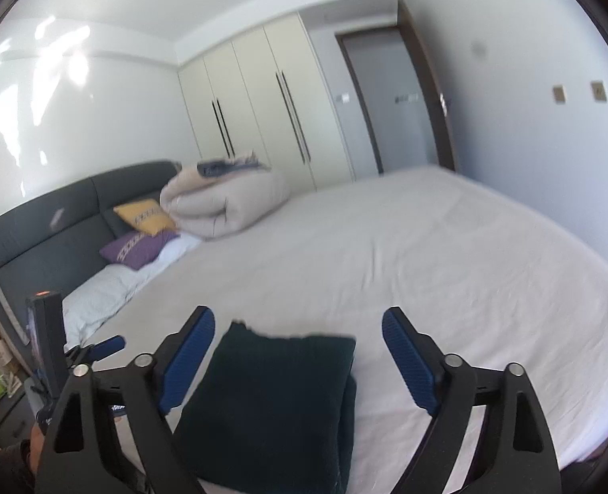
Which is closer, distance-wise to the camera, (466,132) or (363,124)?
(466,132)

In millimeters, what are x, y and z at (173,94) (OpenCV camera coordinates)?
(-1621, -1912, 2347)

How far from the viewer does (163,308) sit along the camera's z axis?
70.7cm

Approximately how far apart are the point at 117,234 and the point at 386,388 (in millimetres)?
1779

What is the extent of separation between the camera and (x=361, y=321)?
40.1 centimetres

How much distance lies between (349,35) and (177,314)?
3.43 m

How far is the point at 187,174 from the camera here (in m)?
1.33

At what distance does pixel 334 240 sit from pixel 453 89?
7.029ft

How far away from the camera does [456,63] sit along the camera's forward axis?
4.613ft

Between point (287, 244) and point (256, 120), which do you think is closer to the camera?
point (287, 244)

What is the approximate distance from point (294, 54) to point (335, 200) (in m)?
2.05

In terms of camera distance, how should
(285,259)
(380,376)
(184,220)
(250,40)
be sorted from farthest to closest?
(250,40)
(184,220)
(285,259)
(380,376)

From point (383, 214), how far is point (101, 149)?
2196mm

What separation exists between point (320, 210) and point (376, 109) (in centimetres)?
305.2

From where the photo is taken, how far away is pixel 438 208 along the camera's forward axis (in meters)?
0.73

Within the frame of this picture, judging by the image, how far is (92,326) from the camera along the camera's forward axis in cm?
67.9

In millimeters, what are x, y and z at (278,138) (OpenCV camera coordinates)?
(-282, -1219, 2572)

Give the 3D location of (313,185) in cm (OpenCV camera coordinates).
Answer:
(10.4, -68.5, 270.7)

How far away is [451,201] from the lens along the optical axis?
2.422 ft

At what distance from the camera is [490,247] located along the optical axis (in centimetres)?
42.8

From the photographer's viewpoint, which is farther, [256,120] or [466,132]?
[256,120]

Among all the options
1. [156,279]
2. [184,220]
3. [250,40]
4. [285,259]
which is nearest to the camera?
[285,259]

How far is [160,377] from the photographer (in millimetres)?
65
